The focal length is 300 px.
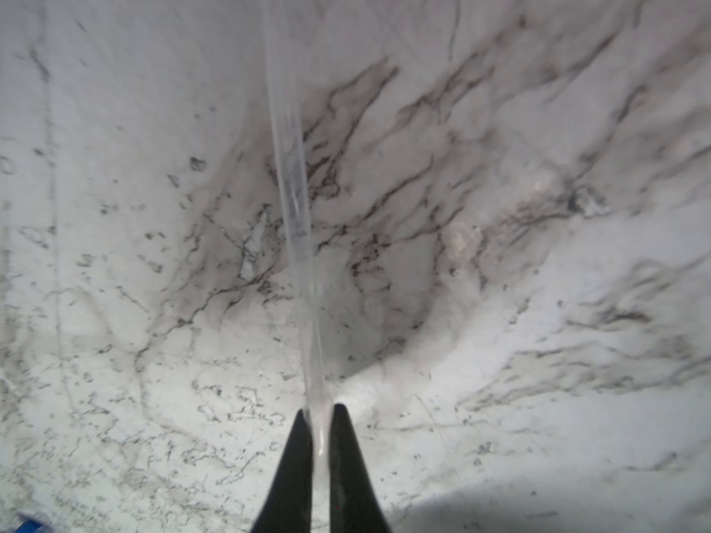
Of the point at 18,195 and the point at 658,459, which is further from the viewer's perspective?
the point at 658,459

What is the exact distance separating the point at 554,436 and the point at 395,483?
0.201 feet

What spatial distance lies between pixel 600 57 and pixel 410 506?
155 millimetres

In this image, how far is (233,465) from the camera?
0.438 ft

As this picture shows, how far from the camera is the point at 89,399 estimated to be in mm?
122

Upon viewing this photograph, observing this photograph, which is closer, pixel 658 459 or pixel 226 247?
pixel 226 247

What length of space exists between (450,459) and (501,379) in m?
0.04

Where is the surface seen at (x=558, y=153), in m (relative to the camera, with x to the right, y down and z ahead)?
(0.046, -0.025, 0.075)

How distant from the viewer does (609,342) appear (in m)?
0.10

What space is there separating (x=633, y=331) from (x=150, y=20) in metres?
0.15

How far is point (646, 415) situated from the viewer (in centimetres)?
10.7

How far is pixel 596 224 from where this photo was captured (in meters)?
0.08

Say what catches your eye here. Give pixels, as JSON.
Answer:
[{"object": "blurred clear rod", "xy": [292, 193]}]

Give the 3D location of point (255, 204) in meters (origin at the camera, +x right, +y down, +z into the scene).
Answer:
(-0.029, -0.017, 0.081)

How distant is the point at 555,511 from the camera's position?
0.425 ft

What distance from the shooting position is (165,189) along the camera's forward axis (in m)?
0.08

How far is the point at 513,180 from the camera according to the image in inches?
3.05
